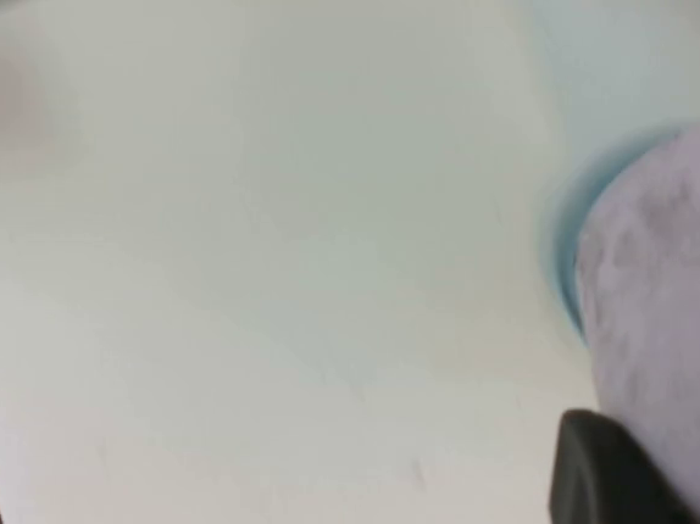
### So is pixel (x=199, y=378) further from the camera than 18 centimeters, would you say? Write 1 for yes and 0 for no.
1

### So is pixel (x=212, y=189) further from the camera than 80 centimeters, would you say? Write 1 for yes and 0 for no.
0

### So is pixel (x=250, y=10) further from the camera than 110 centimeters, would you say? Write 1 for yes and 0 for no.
0

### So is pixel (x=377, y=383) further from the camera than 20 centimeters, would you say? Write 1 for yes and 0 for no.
1

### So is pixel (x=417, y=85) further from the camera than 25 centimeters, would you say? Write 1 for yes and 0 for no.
1

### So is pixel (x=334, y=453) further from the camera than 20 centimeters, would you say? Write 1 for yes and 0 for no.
1

